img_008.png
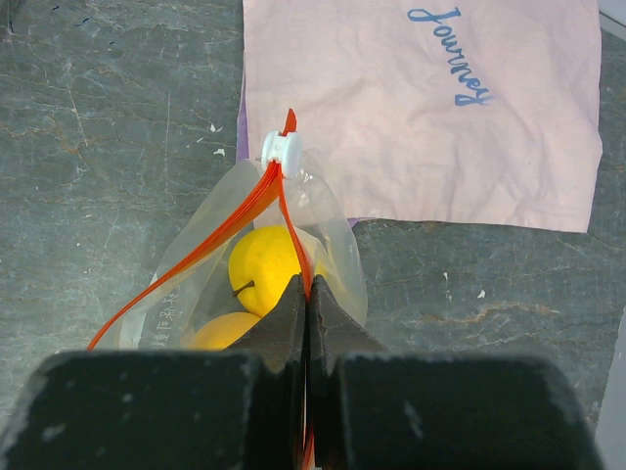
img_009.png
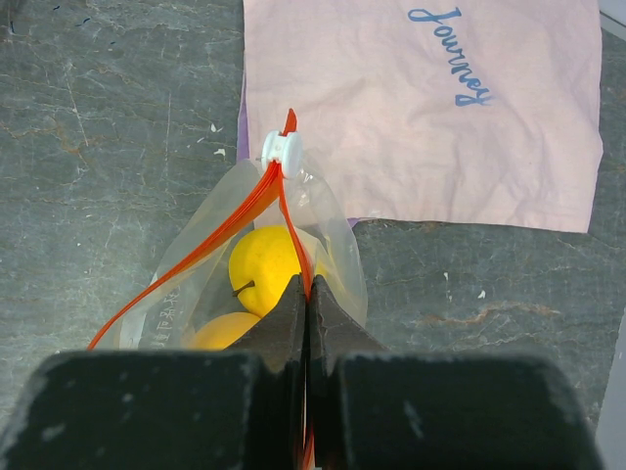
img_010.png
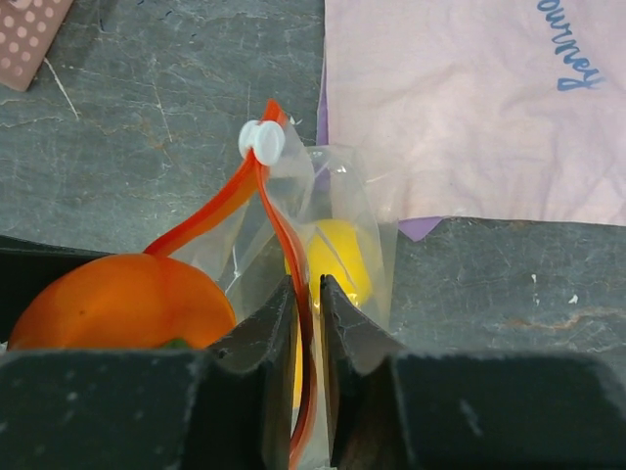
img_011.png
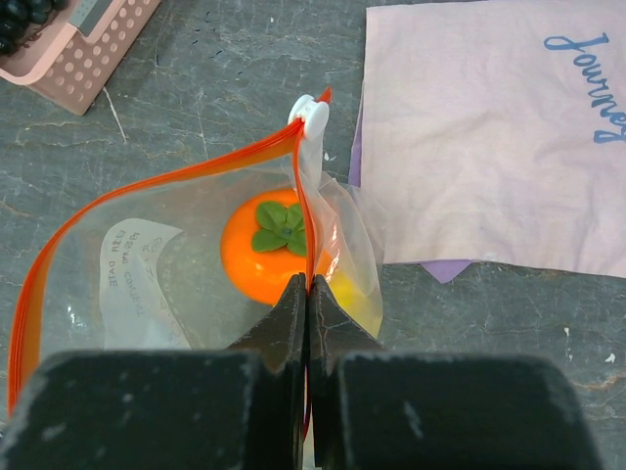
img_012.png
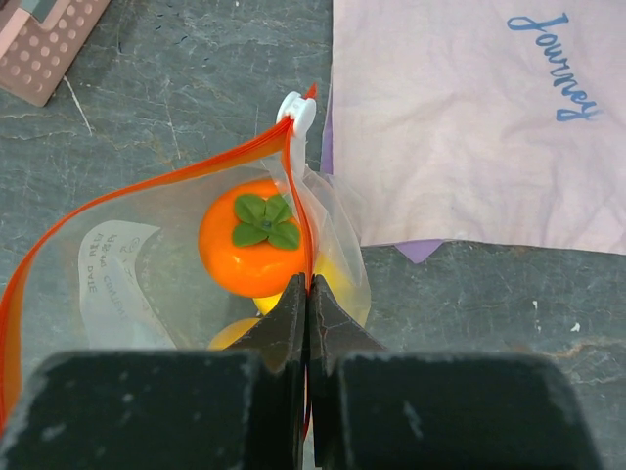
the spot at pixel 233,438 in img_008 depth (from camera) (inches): 1.2
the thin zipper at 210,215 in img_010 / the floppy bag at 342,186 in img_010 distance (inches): 8.8
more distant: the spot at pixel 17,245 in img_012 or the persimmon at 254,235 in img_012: spot at pixel 17,245 in img_012
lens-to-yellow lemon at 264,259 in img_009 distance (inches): 11.7
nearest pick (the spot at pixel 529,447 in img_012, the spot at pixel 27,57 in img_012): spot at pixel 529,447 in img_012
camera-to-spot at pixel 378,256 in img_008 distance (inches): 15.6
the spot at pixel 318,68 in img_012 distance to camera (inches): 15.2
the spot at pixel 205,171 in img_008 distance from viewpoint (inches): 14.6
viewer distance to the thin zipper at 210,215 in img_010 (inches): 6.1
